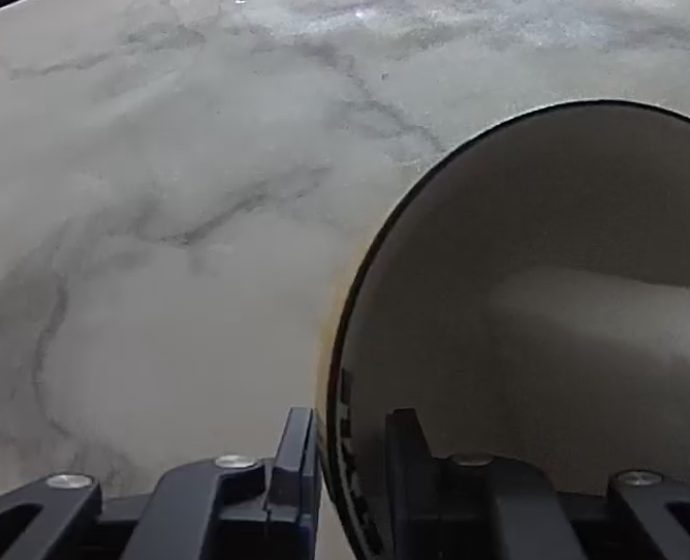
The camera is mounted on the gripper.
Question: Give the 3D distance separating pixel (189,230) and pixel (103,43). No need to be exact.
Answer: Approx. 0.19m

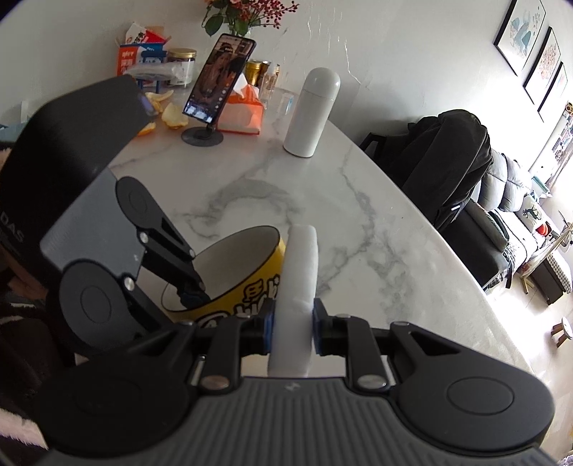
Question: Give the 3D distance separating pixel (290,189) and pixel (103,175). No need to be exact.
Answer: Approx. 0.32m

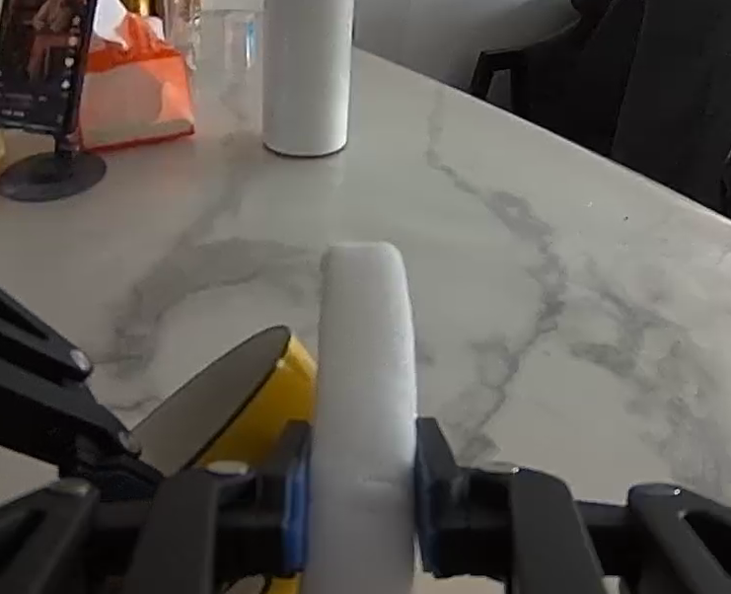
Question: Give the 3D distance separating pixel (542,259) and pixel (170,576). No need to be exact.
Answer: Approx. 0.40m

